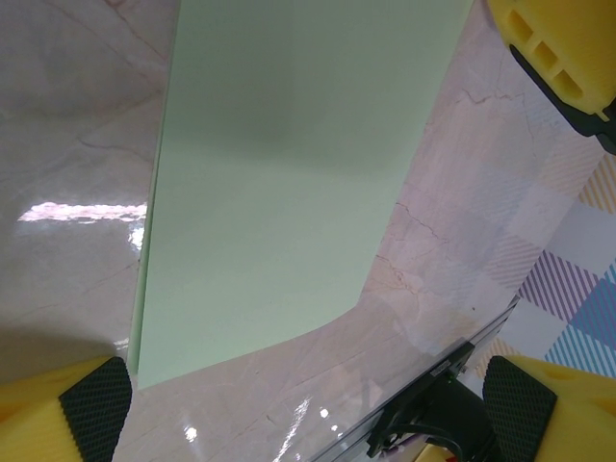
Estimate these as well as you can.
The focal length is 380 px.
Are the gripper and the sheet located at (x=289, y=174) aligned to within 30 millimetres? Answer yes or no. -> No
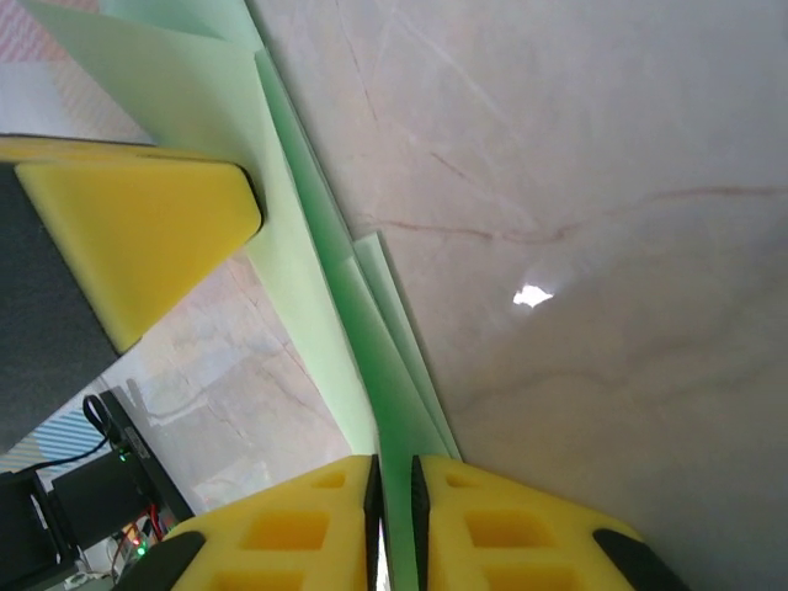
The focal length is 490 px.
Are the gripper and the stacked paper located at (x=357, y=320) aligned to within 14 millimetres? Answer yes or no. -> No
